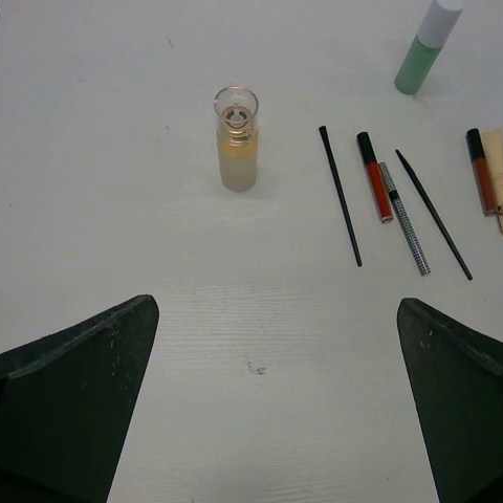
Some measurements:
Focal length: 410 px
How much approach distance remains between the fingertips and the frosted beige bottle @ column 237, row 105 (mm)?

210 mm

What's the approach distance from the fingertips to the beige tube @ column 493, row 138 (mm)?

316 mm

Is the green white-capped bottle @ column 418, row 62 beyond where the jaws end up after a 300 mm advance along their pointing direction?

yes

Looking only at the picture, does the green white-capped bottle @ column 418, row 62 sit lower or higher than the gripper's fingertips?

higher

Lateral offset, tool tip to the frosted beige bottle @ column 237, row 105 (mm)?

38 mm left

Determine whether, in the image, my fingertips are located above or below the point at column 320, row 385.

above

